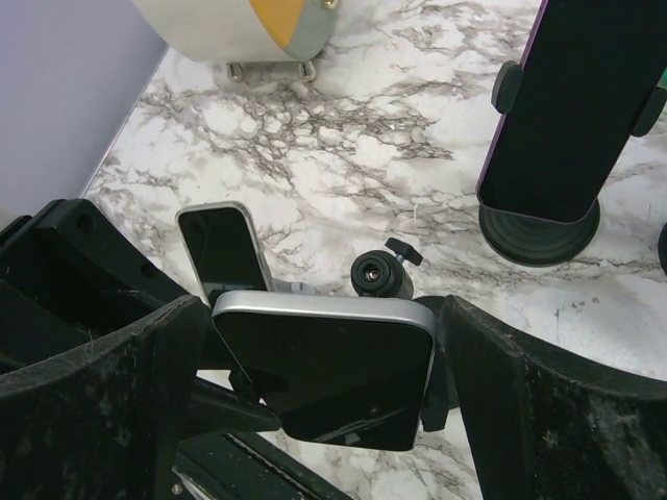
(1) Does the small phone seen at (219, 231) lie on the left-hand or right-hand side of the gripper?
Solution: left
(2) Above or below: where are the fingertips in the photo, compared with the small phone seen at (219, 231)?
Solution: below
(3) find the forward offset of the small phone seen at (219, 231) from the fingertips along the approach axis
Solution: 6.5in
